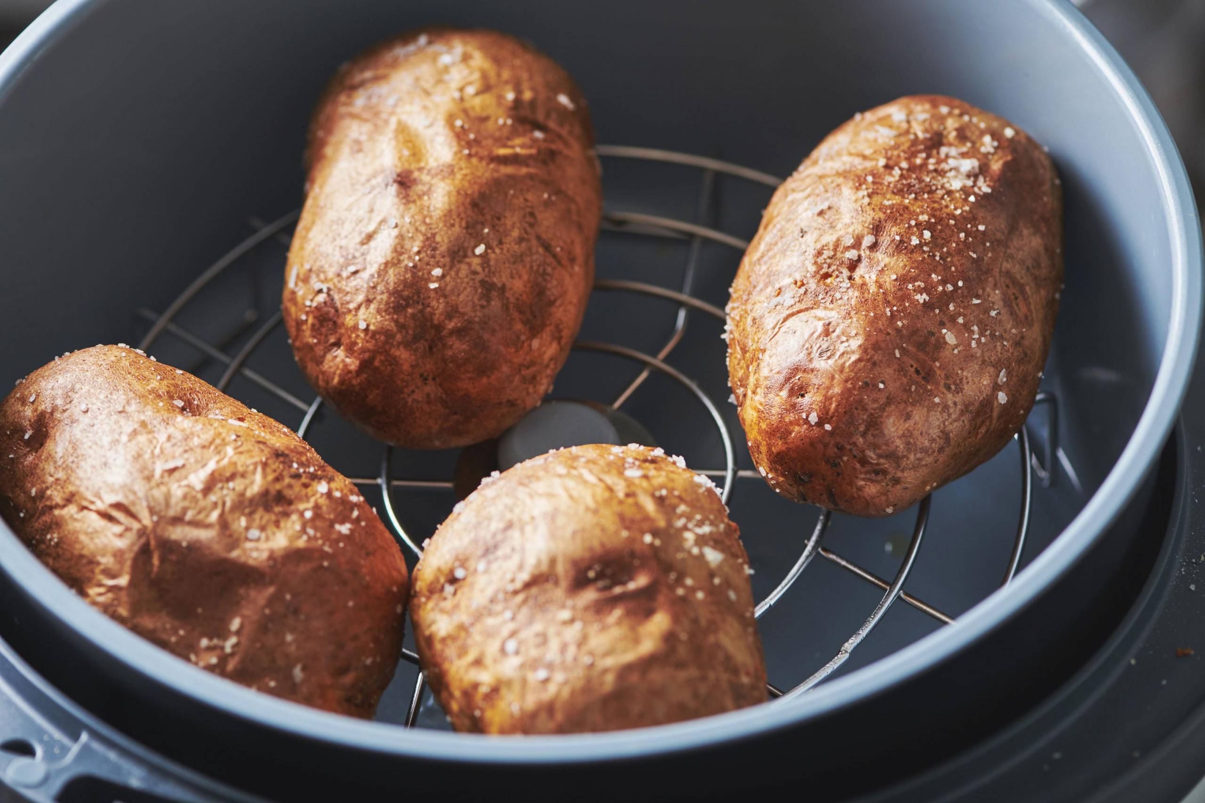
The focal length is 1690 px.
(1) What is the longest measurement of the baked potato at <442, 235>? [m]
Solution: 0.090
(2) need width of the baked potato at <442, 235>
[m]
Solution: 0.063
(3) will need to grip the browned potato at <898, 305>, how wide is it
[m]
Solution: 0.065
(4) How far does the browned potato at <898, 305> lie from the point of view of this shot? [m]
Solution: 0.340
